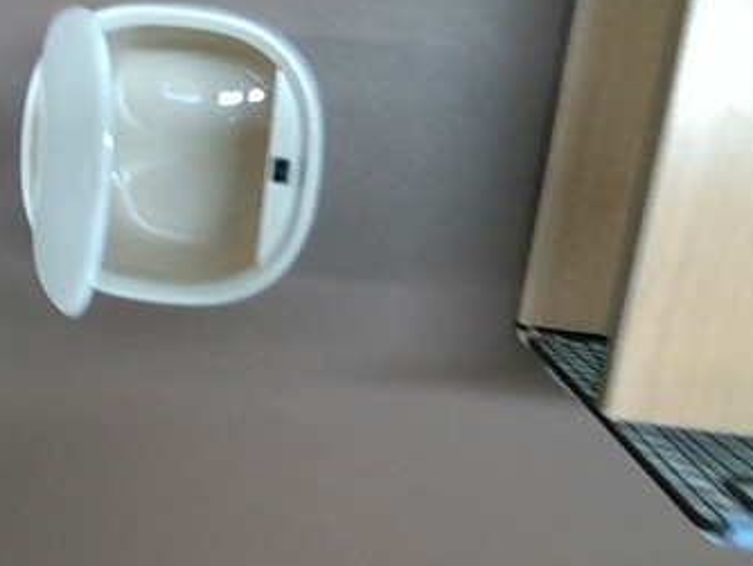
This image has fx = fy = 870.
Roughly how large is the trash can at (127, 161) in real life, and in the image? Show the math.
Real size ≈ 13.4 cm
Edge pixels: (21, 161), (323, 161)
Apparent size = 323 - 21 = 302 px
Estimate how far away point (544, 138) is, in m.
0.50
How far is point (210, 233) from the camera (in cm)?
52.0
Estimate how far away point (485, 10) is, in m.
0.49
